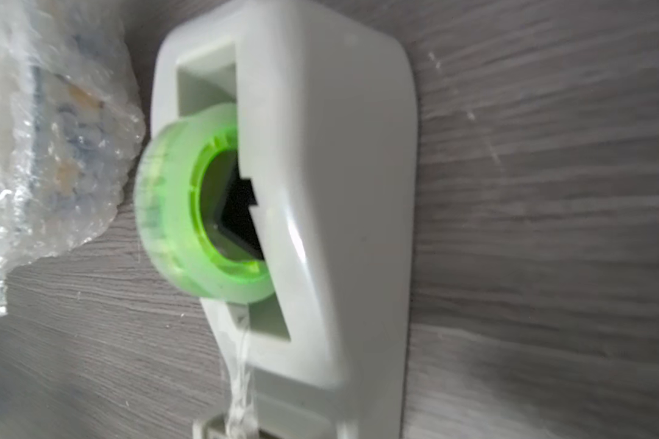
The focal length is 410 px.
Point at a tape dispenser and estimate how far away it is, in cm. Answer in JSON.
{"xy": [329, 177], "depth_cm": 9.1}
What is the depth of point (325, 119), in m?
0.089
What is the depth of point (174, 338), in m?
0.204
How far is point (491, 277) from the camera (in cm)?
10.7
